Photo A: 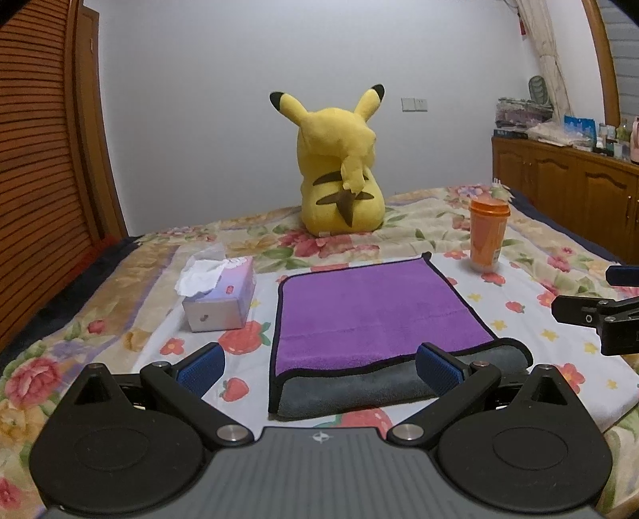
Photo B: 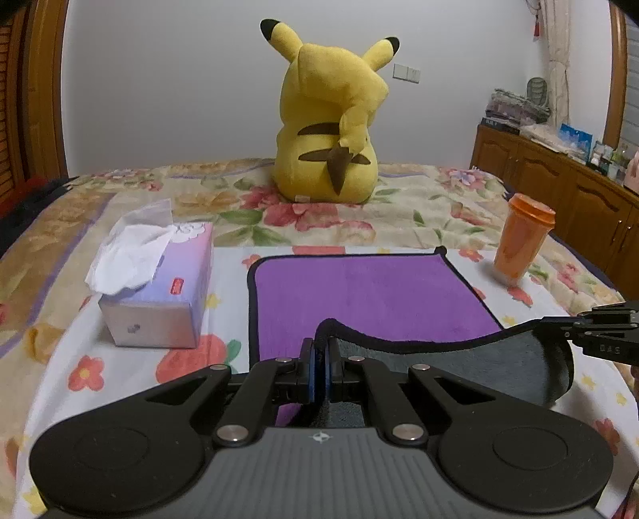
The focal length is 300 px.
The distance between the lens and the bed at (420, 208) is 67 cm.
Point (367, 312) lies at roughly 32 cm from the camera.
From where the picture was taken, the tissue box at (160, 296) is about 22 cm away.
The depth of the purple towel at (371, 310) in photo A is 44 cm.
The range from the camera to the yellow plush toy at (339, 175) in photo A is 75 cm.
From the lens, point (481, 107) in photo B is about 151 cm away.
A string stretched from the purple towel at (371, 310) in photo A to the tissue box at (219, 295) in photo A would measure 22 cm.
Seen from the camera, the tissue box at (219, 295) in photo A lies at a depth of 42 cm.
